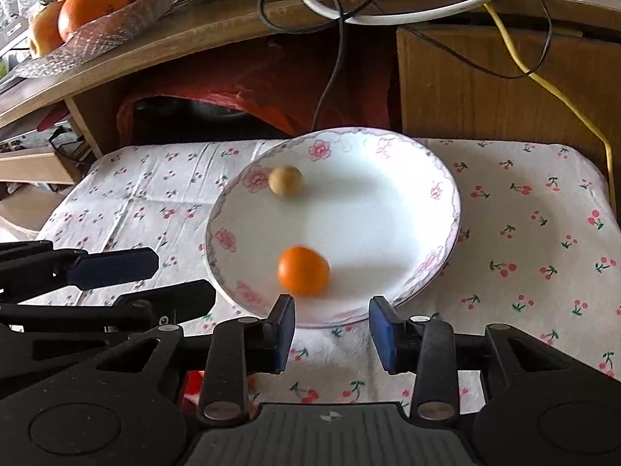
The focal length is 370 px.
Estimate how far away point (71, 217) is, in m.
0.327
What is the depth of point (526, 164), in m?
0.257
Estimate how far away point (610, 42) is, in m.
0.197
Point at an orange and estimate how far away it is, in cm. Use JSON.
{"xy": [303, 270], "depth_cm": 21.4}
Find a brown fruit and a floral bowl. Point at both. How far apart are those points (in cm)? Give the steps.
Brown fruit: at (285, 180), depth ≈ 27.9 cm
Floral bowl: at (428, 184), depth ≈ 24.4 cm
Offset across the image ≈ 10.3 cm
Depth offset = 27.9 - 24.4 = 3.5 cm
Total distance = sqrt(offset across the image^2 + depth offset^2) = sqrt(10.3^2 + 3.5^2) = 10.9 cm
